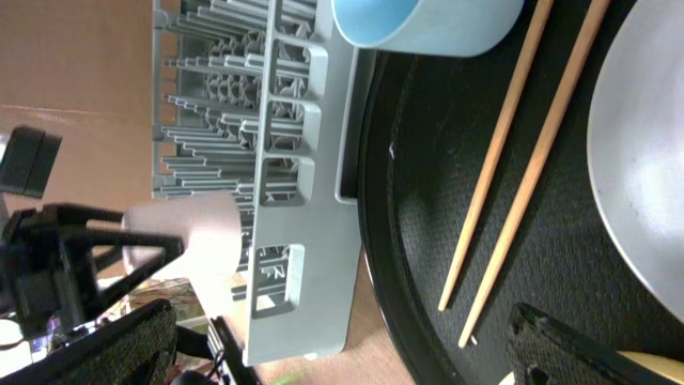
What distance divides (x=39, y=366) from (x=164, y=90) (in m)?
0.651

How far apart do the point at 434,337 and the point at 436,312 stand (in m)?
0.019

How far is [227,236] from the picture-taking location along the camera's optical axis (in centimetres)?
29.4

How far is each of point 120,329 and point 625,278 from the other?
201 millimetres

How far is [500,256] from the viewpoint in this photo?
0.206m

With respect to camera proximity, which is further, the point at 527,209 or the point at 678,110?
the point at 527,209

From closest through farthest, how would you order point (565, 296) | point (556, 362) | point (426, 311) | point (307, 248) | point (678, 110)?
point (556, 362) → point (678, 110) → point (565, 296) → point (426, 311) → point (307, 248)

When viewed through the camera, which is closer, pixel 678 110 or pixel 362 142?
pixel 678 110

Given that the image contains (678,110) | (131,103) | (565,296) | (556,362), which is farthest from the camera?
(131,103)

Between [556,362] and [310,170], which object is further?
[310,170]

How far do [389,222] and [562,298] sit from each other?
131mm

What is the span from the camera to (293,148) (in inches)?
10.45

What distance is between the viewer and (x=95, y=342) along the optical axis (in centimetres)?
6.7

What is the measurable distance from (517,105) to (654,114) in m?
0.063

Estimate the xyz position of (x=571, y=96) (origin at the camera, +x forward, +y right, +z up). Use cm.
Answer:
(17.5, 11.8, 4.8)

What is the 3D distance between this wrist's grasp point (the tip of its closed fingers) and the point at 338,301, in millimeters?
239

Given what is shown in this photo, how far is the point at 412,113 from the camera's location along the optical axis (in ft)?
0.857

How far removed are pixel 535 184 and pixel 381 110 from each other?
4.84 inches

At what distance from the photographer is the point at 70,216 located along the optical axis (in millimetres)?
280

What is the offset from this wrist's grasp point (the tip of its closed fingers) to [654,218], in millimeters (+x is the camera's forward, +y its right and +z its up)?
(52, 135, 23)

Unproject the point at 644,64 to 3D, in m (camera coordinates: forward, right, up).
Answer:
(0.143, 0.127, 0.053)

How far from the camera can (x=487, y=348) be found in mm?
218

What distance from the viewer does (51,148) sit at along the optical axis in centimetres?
23.8

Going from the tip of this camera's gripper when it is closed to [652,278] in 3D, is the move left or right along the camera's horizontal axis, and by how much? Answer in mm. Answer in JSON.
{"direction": "right", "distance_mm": 128}

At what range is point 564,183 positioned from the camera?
0.180 meters

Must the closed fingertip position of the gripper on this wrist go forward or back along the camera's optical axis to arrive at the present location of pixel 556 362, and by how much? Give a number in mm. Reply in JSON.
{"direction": "back", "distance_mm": 21}

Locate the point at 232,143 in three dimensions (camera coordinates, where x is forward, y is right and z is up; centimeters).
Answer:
(50.9, -15.6, 7.0)
